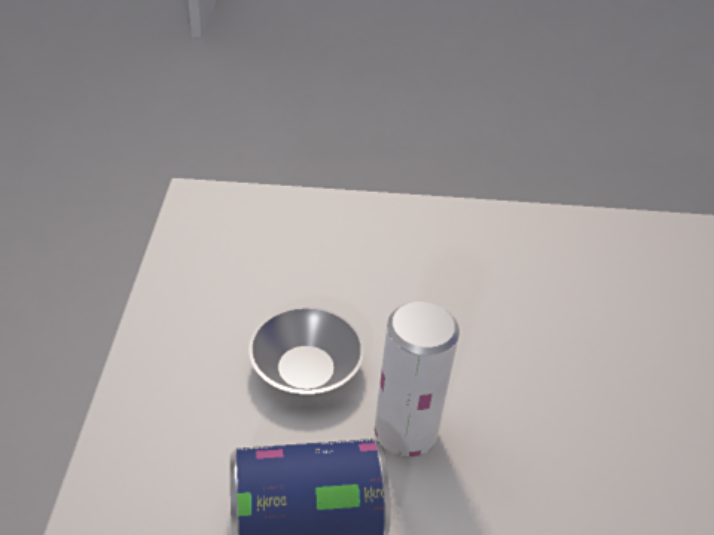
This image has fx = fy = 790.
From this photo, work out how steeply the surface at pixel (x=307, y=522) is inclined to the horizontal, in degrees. 60
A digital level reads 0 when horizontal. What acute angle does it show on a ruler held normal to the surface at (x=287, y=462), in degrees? 82
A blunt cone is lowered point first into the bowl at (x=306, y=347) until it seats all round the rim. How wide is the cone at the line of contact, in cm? 9.6
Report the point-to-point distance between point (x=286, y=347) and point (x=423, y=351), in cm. 19.7
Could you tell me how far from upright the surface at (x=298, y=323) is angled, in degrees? 42
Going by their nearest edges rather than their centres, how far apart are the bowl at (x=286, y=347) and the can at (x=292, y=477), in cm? 6.3
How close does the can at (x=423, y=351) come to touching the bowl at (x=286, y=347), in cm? 3.2
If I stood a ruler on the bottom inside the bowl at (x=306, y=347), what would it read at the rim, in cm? 2.6
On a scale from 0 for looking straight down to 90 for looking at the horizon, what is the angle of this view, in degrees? 48
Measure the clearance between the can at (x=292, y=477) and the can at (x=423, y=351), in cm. 2.6
